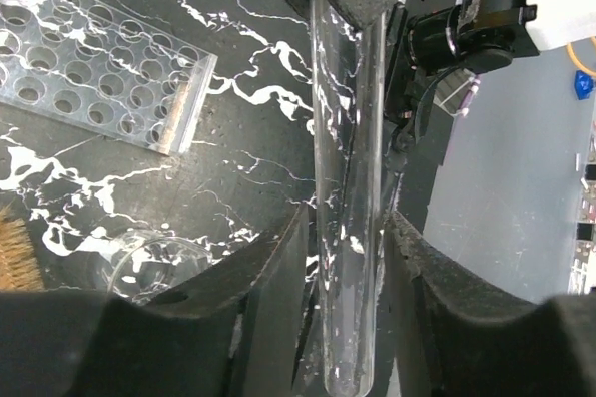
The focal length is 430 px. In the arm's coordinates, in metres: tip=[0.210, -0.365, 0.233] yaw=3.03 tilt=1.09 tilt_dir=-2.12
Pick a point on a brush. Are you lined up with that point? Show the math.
Brush: at (1, 246)
Spot straight below the gripper: (158, 197)
Gap right in the picture ≈ -0.090 m
Gap up in the picture ≈ -0.026 m
Picture right, in the arm's axes = (cos(yaw), sin(yaw)) = (cos(3.03), sin(3.03)) = (-0.994, 0.111)
Picture up, in the arm's axes = (-sin(yaw), cos(yaw)) = (-0.111, -0.994)
Move = gap right × picture right + gap up × picture up = -0.090 × (-0.994, 0.111) + (-0.026) × (-0.111, -0.994) = (0.092, 0.016) m
New position = tip + move = (0.210, -0.365) + (0.092, 0.016) = (0.302, -0.349) m
Length of the move = √(0.092² + 0.016²) = 0.093 m
Lined up (within 0.02 m)? 0.093 ≥ 0.02, so no
